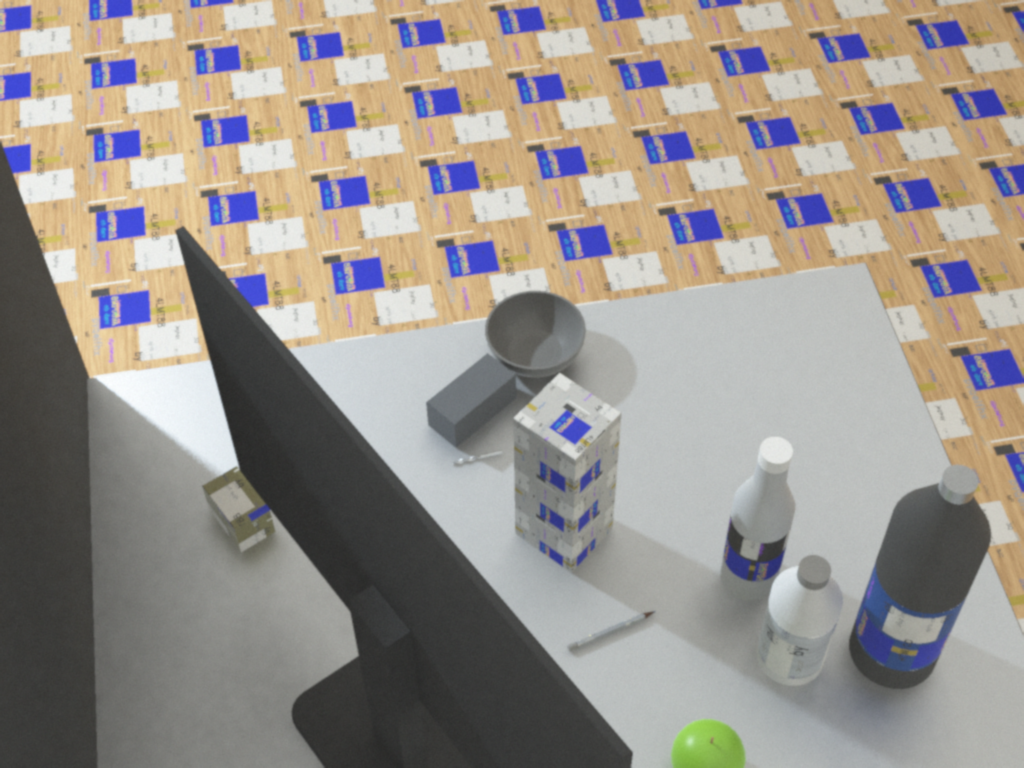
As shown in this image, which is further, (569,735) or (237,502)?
(237,502)

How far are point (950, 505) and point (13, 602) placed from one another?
2.577 feet

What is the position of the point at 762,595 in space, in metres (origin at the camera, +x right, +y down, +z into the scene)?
(0.257, 0.217, 1.608)

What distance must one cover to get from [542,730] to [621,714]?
445 millimetres

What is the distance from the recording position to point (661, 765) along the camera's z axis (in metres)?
1.507

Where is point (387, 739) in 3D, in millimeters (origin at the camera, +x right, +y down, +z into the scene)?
(-117, 333, 1467)

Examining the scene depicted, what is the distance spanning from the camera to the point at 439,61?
321.5cm

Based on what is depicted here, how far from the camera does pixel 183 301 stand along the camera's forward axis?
2838mm

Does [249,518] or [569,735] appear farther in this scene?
[249,518]

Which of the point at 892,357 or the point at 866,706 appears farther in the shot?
the point at 892,357

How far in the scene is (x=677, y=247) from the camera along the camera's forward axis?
2903mm

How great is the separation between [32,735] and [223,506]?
40.6cm

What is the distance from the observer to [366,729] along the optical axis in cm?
152.2

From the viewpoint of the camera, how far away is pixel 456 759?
4.929 feet

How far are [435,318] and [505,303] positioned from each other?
1.014m

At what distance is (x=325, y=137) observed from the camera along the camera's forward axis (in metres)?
3.086

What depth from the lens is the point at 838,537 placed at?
1658mm
